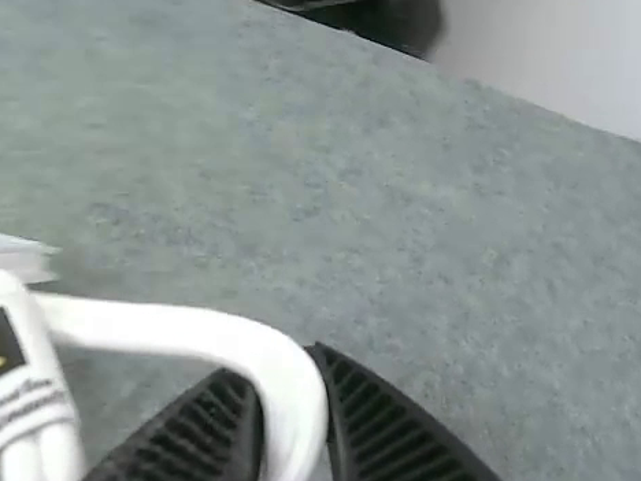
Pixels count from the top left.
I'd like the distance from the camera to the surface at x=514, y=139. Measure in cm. 55.1
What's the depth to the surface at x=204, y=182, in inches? 16.6
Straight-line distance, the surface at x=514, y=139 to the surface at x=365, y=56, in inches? 5.9
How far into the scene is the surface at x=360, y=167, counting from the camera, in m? 0.475
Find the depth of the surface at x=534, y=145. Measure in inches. 21.8
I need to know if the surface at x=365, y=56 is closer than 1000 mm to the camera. Yes
